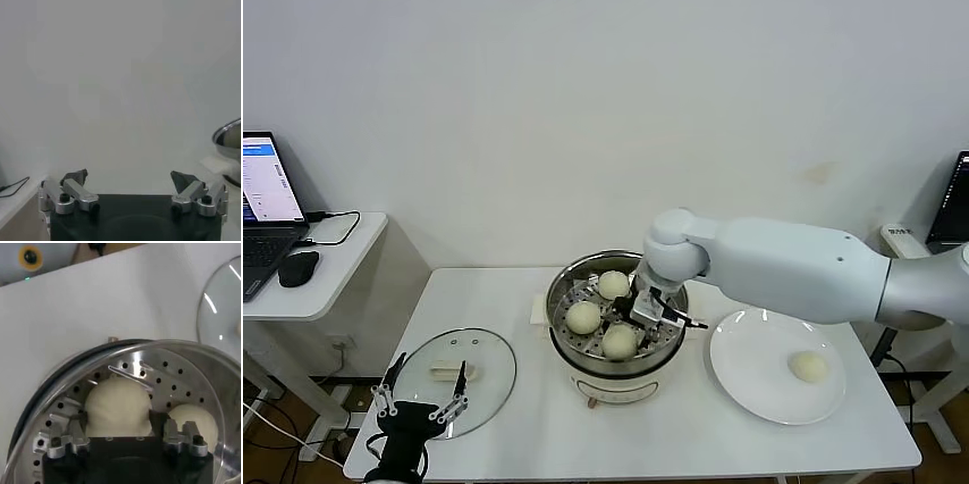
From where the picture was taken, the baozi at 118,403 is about 0.23m away.
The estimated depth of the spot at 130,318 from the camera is 0.41m.
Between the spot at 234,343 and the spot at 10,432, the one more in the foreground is the spot at 10,432.
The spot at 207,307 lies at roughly 0.47m from the camera.
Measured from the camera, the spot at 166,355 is 0.27m away.
